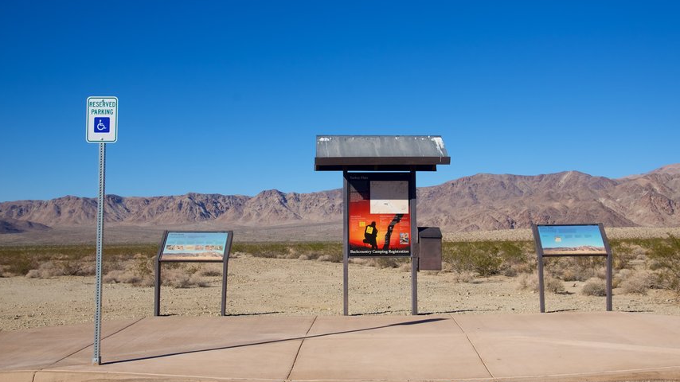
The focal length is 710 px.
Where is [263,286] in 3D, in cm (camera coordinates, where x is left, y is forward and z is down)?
(258, 2388, 322)

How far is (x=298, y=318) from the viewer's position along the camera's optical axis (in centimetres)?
1274

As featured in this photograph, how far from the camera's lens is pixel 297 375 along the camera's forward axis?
8493mm

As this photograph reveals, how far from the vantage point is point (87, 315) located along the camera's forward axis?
1516 centimetres

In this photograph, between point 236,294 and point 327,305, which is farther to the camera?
point 236,294

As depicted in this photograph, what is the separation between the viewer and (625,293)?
1942cm

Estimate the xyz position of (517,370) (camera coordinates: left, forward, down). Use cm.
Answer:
(-216, 854, 218)

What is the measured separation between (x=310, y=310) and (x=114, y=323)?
15.3 feet

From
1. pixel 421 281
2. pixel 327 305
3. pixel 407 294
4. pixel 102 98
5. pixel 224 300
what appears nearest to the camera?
pixel 102 98

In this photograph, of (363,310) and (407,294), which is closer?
(363,310)

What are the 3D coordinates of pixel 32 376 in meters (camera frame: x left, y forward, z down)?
(3.52, 8.21, 2.12)

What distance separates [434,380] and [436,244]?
4.93 m

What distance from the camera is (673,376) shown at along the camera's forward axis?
26.7ft

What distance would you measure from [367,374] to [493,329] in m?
3.31

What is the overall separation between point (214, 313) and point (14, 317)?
413 centimetres

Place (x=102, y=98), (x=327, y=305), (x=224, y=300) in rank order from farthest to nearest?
(x=327, y=305) → (x=224, y=300) → (x=102, y=98)

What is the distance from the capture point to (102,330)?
1154 centimetres

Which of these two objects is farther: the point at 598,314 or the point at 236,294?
the point at 236,294

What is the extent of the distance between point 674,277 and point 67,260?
33.4 meters

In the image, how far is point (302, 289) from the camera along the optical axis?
22.8 metres

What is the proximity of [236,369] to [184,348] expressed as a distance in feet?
5.06

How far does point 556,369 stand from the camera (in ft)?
27.9

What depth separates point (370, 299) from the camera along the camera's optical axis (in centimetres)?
1876
